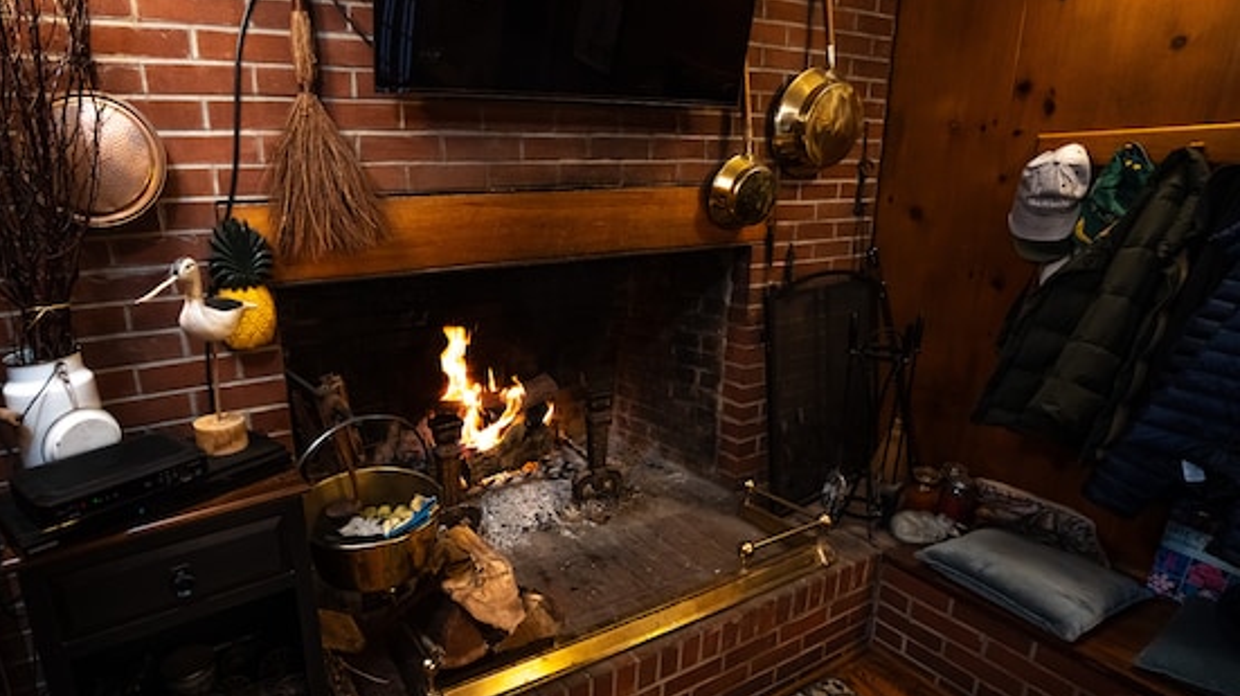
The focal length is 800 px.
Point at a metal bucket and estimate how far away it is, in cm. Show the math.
Location: (370, 550)
Edge pixels: (320, 577), (426, 476)
Apparent size = √((426 − 320)² + (577 − 476)²) = 146 px
True size ≈ 27.5 cm
Depth = focal length × true size ÷ apparent size = 800 × 27.5 ÷ 146 = 150.7 cm
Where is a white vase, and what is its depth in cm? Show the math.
Location: (57, 408)
Edge pixels: (7, 359), (93, 447)
Apparent size = √((93 − 7)² + (447 − 359)²) = 123 px
True size ≈ 19.6 cm
Depth = focal length × true size ÷ apparent size = 800 × 19.6 ÷ 123 = 127.5 cm
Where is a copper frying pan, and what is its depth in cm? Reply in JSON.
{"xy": [815, 97], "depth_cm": 200.4}
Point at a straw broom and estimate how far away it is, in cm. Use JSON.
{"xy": [318, 165], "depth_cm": 149.6}
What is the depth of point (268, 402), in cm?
160.8
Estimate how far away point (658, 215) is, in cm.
194.5
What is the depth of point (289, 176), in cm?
149.4
